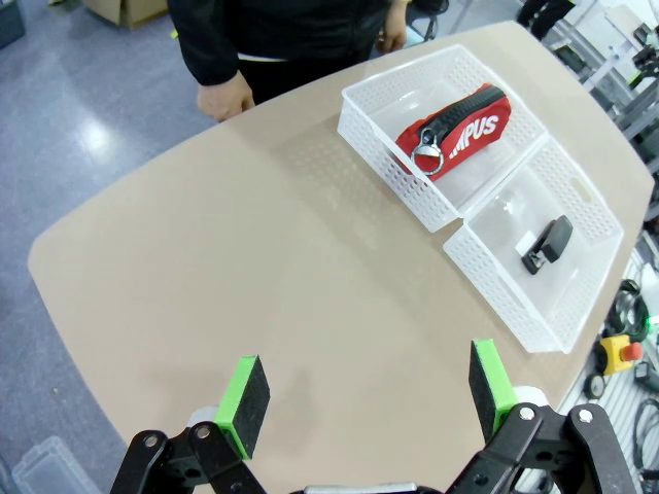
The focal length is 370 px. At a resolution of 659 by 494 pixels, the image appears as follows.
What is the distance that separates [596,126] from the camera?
72.1 centimetres

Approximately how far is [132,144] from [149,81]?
390 mm

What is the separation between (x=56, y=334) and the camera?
106.4cm

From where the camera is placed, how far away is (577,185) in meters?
0.522

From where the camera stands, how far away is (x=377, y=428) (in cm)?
37.5

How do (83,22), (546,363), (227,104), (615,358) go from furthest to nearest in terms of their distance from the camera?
(83,22) > (615,358) > (227,104) > (546,363)

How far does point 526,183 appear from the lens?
560 mm

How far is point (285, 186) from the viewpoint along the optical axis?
452mm

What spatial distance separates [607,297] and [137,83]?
1957 millimetres

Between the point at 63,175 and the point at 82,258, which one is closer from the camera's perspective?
the point at 82,258

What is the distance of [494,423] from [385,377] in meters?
0.320

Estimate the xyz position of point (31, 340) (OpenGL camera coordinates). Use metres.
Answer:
(-1.096, -0.322, -1.025)

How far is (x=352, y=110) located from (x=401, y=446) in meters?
0.399

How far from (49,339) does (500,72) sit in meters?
1.585

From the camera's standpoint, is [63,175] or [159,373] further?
[63,175]

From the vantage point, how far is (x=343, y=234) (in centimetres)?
44.7

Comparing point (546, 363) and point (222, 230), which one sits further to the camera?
point (546, 363)

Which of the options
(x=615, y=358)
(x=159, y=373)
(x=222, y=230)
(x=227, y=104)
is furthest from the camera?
(x=615, y=358)

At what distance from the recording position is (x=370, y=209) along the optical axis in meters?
0.469

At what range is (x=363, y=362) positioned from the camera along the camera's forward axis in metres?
0.398

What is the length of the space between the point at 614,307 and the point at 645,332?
0.123m

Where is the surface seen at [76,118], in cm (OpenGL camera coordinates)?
(-118.9, 62.5, -138.2)

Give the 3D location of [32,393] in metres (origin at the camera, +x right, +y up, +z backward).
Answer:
(-1.064, -0.504, -0.954)
